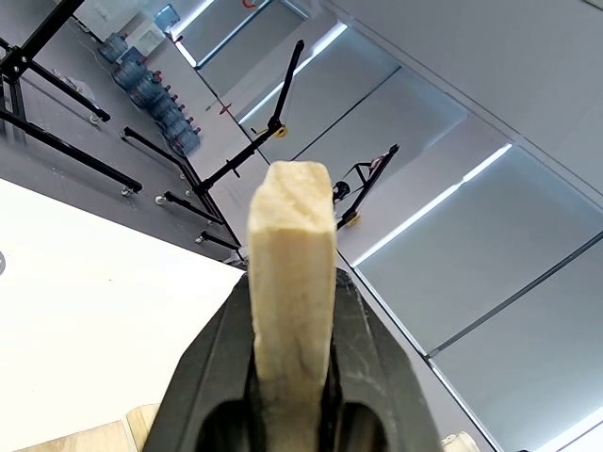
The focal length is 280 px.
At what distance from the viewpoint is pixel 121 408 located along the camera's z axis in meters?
0.281

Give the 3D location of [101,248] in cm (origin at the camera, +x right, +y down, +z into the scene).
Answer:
(-28.2, 0.2, 40.4)

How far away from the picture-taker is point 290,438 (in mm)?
63

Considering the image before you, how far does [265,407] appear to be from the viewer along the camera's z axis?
60mm

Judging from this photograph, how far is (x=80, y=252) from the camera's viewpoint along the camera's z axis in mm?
367

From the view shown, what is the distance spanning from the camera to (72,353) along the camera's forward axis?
0.277 m

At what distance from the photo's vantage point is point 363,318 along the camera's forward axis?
0.066 m

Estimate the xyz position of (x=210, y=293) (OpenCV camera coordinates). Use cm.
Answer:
(-18.2, 9.3, 57.2)

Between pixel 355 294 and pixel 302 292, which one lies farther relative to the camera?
pixel 355 294

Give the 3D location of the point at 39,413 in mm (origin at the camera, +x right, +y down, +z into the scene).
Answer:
(-208, 132, 222)

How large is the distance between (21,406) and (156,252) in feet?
1.052

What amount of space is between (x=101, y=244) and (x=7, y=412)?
251 mm

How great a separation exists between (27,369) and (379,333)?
31.2 cm

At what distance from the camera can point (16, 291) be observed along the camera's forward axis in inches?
10.61

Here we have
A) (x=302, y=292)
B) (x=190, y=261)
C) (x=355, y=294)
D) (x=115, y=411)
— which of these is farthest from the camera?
(x=190, y=261)

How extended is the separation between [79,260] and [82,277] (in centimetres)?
2.8

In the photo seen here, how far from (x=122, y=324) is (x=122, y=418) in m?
0.113

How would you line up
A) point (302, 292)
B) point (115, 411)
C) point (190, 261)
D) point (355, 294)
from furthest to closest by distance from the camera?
1. point (190, 261)
2. point (115, 411)
3. point (355, 294)
4. point (302, 292)

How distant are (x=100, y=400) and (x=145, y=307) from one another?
147 mm

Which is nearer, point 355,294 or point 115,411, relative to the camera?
point 355,294

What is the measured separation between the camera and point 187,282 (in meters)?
0.528

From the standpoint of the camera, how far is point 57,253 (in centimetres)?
33.7

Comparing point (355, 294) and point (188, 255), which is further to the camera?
point (188, 255)
